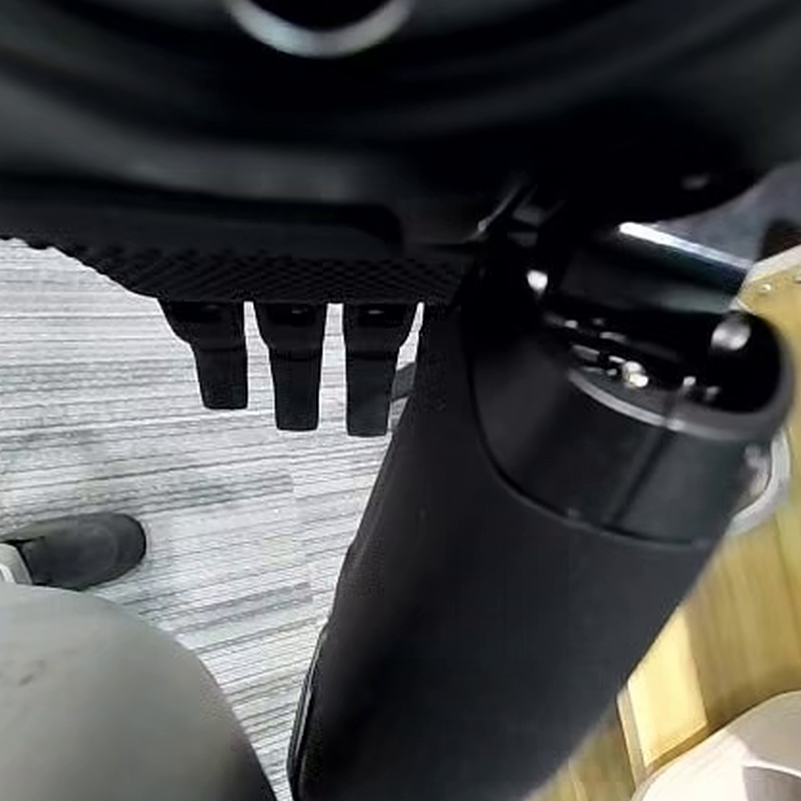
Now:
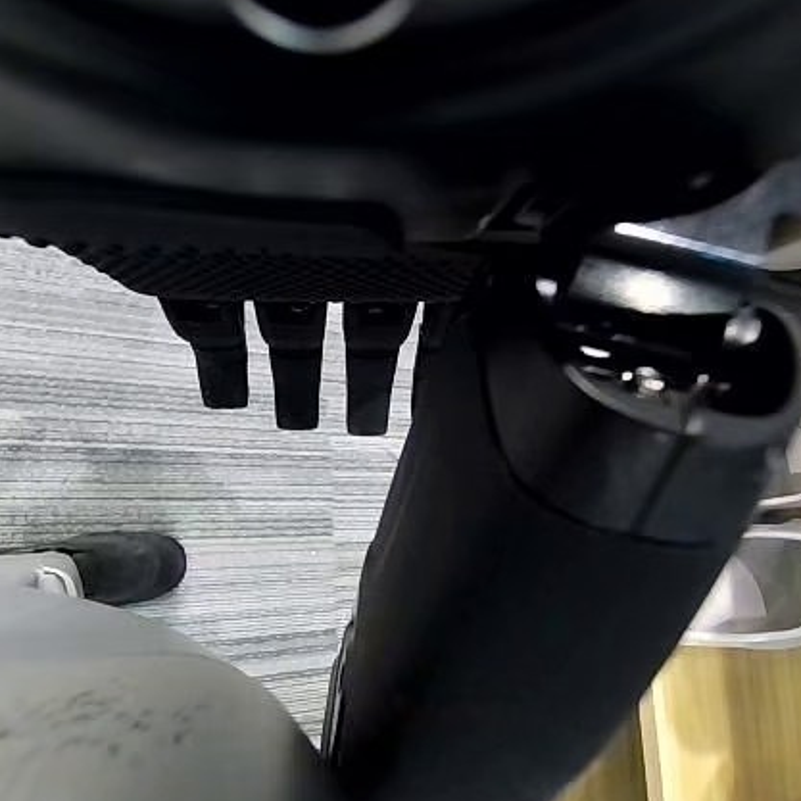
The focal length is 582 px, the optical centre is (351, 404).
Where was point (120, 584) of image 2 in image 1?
[79, 569]
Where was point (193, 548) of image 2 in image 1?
[151, 522]
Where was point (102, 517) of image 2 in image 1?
[52, 504]
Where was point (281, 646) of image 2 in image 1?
[256, 605]
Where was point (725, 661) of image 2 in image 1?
hidden
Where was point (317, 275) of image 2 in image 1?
on the gripper
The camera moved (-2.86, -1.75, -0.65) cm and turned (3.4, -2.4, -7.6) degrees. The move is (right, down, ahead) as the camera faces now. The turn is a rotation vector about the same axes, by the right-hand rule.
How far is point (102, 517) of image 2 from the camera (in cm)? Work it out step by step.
Match in image 1: (52, 504)
Lens distortion: small
Corrected for the turn = (52, 504) rotated by (-3.4, 2.4, 7.6) degrees = (67, 499)
Disparity in x = 67 − 102 = -35 px
Pixels from centre = 67 − 351 = -284 px
Depth = (focal length × move right − pixels from centre × move ahead) / disparity = (582 × (-2.86) − (-284) × (-0.65)) / (-35) = (-1664.52 − 184.6) / (-35) = -1849.12 / (-35) = 52.8 cm
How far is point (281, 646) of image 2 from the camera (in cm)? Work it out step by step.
Match in image 1: (256, 605)
Lens distortion: small
Corrected for the turn = (256, 605) rotated by (-3.4, 2.4, 7.6) degrees = (251, 630)
Disparity in x = 251 − 281 = -30 px
Pixels from centre = 251 − 351 = -100 px
Depth = (focal length × move right − pixels from centre × move ahead) / disparity = (582 × (-2.86) − (-100) × (-0.65)) / (-30) = (-1664.52 − 65) / (-30) = -1729.52 / (-30) = 57.7 cm
